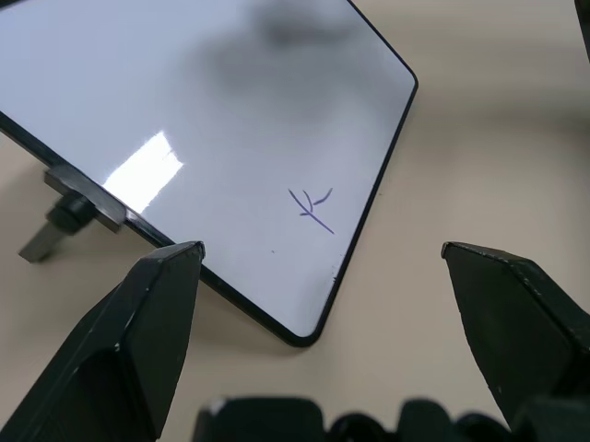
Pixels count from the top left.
Question: What distance separates the spot at pixel (x=127, y=159) from the camera?
Answer: 5.8 inches

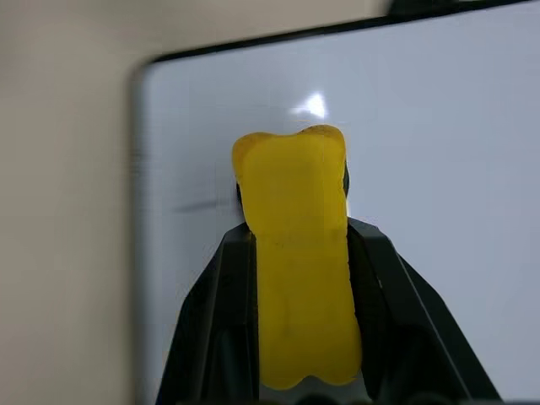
Question: What distance separates the spot at pixel (x=175, y=242) from the camera?
Answer: 4.5 inches

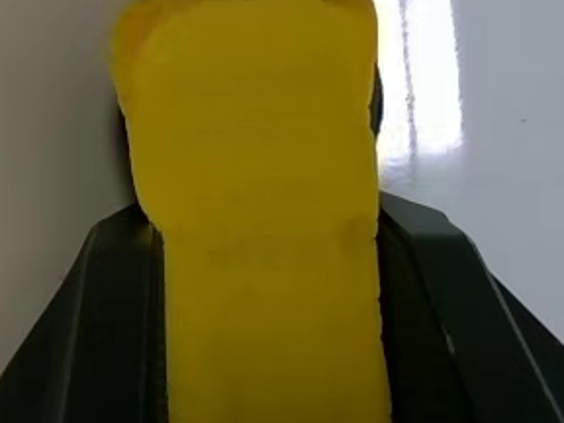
Question: What distance separates the spot at pixel (x=273, y=94) from the camera?
Answer: 3.3 inches

